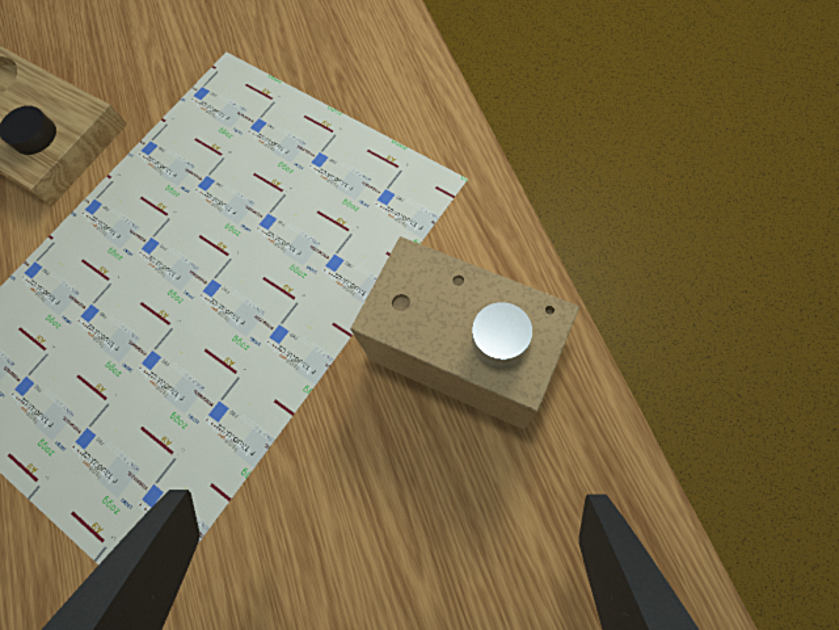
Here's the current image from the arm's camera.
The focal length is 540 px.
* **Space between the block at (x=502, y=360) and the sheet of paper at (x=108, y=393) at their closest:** 0.9 cm
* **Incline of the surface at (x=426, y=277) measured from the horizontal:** 0°
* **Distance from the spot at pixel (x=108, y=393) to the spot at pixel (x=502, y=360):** 23.3 cm
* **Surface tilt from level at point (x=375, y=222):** 0°
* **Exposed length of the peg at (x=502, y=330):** 1.7 cm
